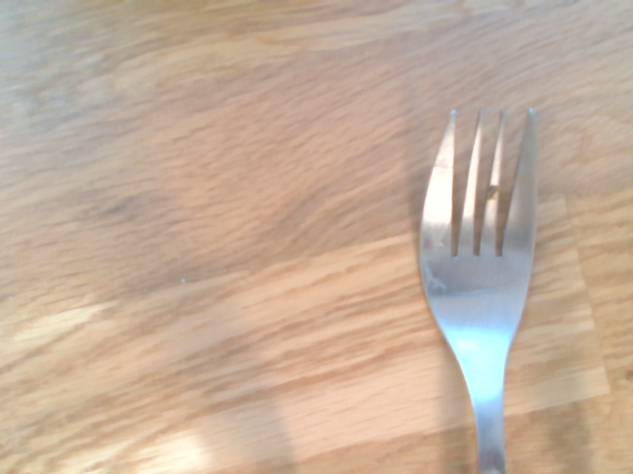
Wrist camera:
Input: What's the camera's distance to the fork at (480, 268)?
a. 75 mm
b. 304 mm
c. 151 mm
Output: c
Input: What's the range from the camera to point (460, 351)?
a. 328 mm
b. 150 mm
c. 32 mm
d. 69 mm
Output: b
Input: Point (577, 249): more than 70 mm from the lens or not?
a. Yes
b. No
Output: a
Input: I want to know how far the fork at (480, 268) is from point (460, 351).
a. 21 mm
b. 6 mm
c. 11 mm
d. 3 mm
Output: a
